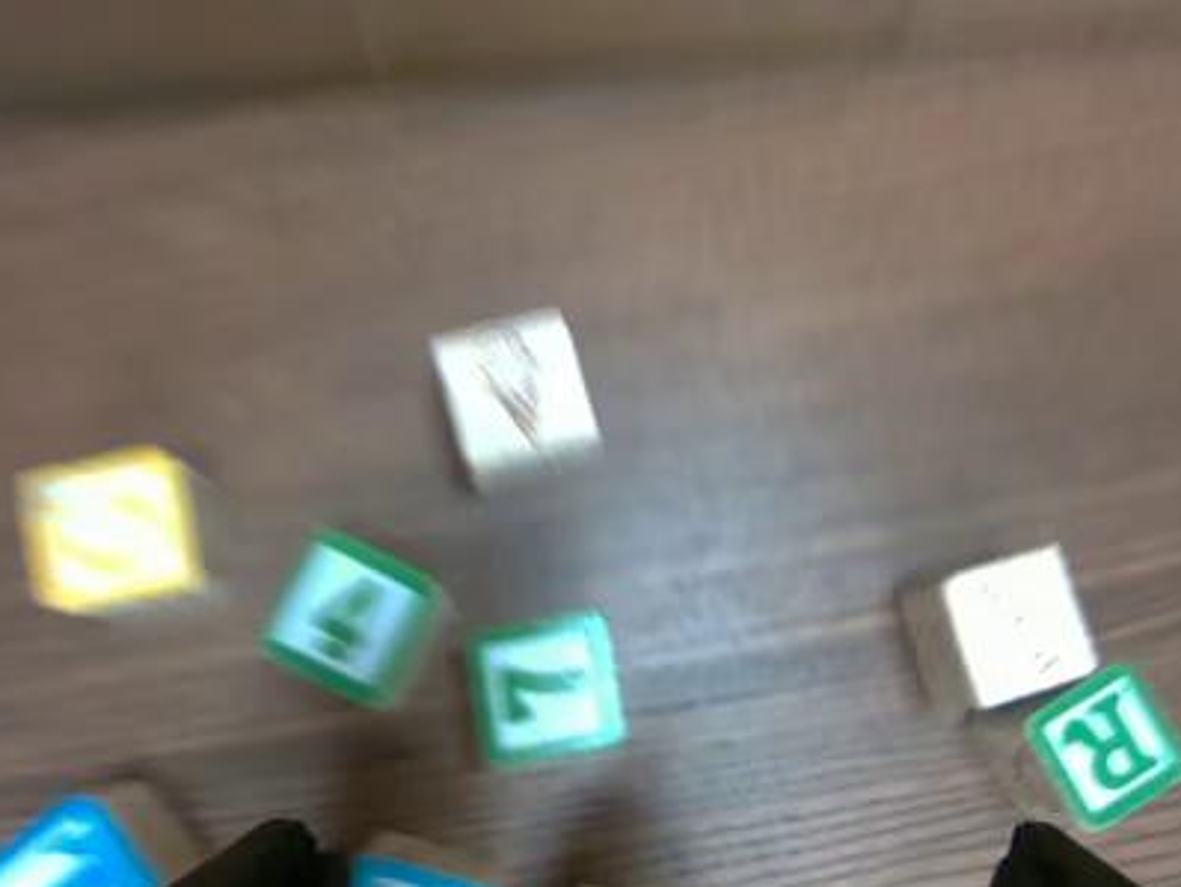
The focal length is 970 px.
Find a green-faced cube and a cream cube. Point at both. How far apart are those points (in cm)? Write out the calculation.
Green-faced cube: at (550, 710), depth ≈ 20.3 cm
Cream cube: at (502, 360), depth ≈ 21.3 cm
Gap in the image plane ≈ 7.6 cm
Depth gap = 21.3 - 20.3 = 1.0 cm
Total distance = sqrt(gap in the image plane^2 + depth gap^2) = sqrt(7.6^2 + 1.0^2) = 7.7 cm
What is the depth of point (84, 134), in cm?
24.4
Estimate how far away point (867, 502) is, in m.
0.25
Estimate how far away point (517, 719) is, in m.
0.20
